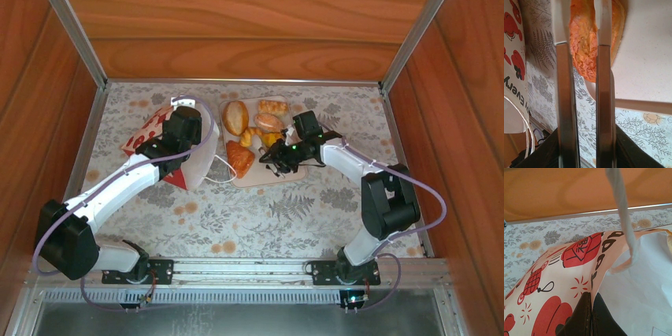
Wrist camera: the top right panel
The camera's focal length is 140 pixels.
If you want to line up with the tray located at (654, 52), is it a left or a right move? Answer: The tray located at (654, 52) is positioned to the gripper's right.
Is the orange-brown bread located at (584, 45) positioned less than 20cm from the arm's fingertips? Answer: yes
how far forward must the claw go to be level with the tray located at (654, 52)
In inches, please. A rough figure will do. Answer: The gripper's remaining advance to be level with the tray located at (654, 52) is 3in.
